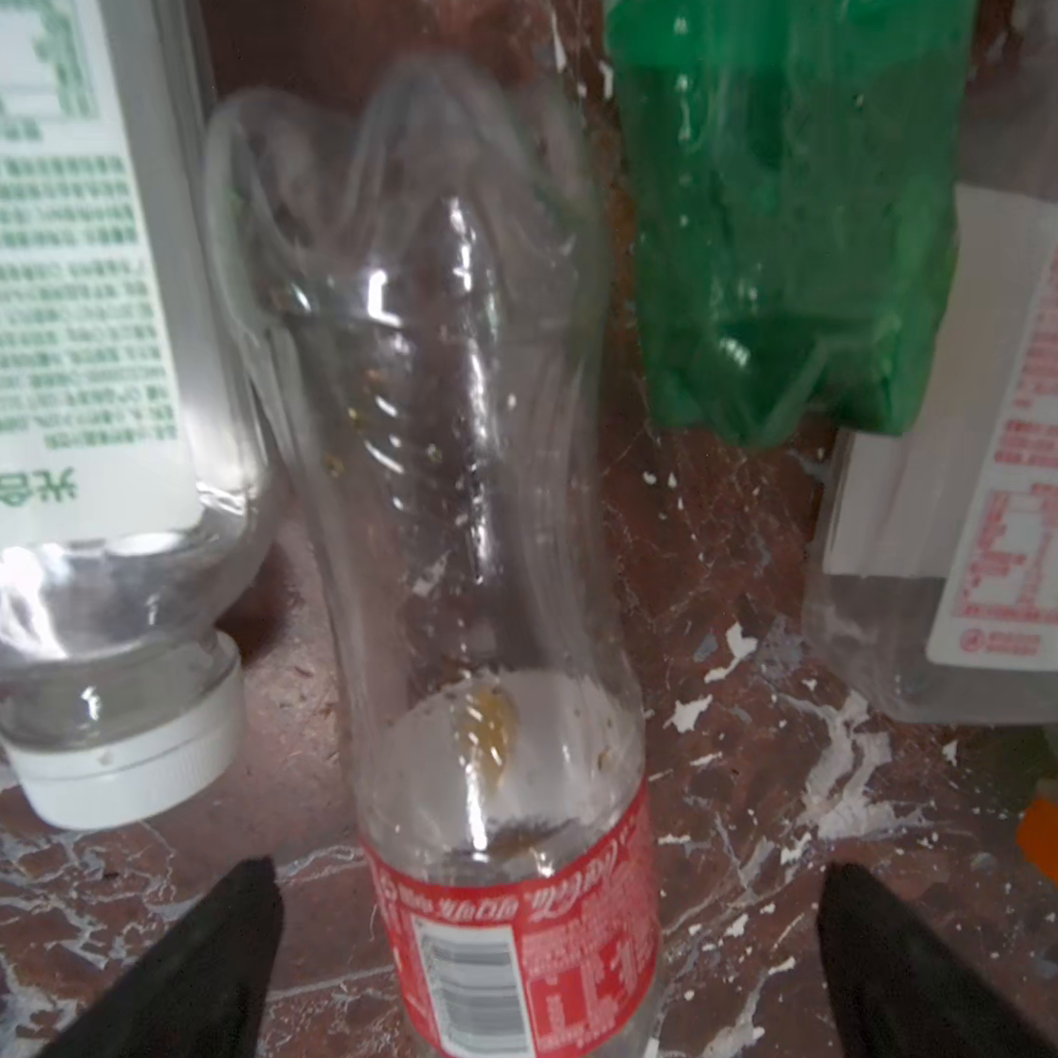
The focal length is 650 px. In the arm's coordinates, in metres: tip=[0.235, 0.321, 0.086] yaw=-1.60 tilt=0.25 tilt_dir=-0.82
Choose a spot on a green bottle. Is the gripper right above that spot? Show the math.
Green bottle: pixel (785, 50)
Where the gripper would land: (504, 754)
Error right in the image ≈ 0.042 m
Error up in the image ≈ 0.109 m
Image right, in the arm's axes = (cos(yaw), sin(yaw)) = (cos(-1.60), sin(-1.60)) = (-0.029, -1.000)
Image up, in the arm's axes = (-sin(yaw), cos(yaw)) = (1.000, -0.029)
Move = error right · image right + error up · image up = 0.042 · (-0.029, -1.000) + 0.109 · (1.000, -0.029) = (0.108, -0.045) m
Target = tip + move = (0.235, 0.321) + (0.108, -0.045) = (0.343, 0.276) m
Length of the move = √(0.108² + (-0.045)²) = 0.117 m
Lined up (within 0.02 m)? 0.117 ≥ 0.02, so no
